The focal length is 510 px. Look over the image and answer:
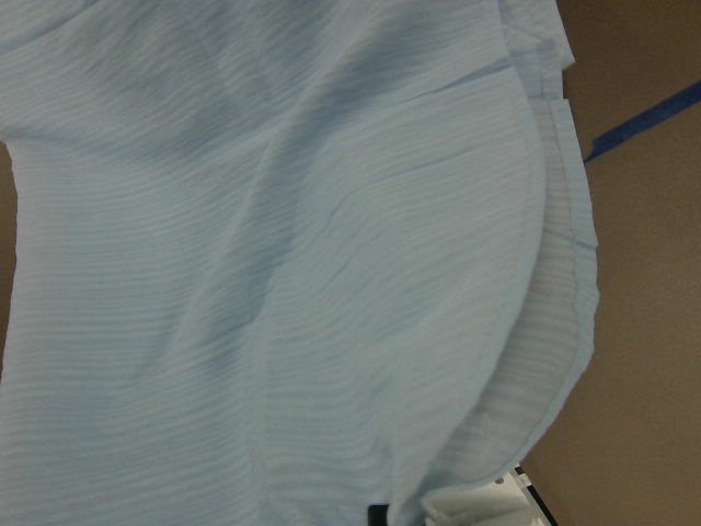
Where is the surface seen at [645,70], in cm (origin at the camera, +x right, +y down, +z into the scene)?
(16.2, -10.5, 27.9)

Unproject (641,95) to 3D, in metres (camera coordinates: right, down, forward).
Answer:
(0.163, -0.093, 0.284)

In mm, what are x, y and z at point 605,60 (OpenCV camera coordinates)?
(141, -112, 281)

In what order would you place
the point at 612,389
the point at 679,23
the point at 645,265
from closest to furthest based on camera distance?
the point at 679,23, the point at 645,265, the point at 612,389

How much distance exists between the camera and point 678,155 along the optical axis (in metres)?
0.29

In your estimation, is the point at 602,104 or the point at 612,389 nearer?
the point at 602,104

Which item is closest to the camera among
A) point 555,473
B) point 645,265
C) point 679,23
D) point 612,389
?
point 679,23

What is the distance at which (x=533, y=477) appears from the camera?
389 mm

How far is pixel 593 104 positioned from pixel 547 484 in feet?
0.92

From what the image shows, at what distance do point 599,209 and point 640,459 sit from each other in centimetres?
19.2

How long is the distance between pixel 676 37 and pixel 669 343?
0.614ft

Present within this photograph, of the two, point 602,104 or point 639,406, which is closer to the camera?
point 602,104

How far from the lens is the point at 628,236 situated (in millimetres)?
312

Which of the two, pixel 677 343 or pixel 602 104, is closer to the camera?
pixel 602 104

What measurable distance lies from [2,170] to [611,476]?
0.50m

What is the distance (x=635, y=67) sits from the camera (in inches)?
11.00

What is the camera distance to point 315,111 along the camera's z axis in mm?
264

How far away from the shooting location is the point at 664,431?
35.3 centimetres

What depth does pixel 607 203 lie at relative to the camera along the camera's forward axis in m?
0.31

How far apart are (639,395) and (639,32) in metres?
0.23

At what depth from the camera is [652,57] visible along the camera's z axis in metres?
0.28

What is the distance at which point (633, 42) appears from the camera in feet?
0.90

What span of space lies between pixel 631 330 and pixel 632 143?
0.12 m
